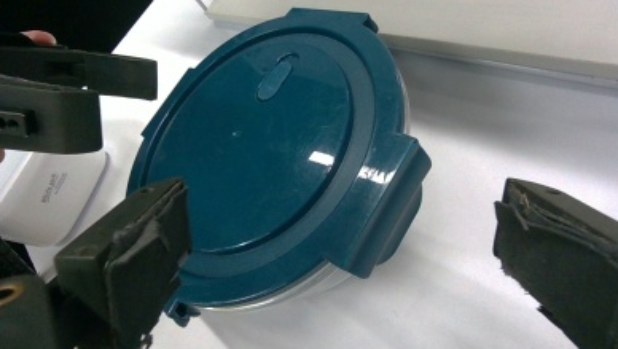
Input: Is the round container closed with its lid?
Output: Yes, the lid is on the round container.
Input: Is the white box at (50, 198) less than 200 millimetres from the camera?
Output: no
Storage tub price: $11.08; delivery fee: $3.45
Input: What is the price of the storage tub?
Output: $11.08
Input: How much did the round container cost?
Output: Can't tell from the photo.
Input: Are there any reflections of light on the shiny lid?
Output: Yes, a few bright glints.
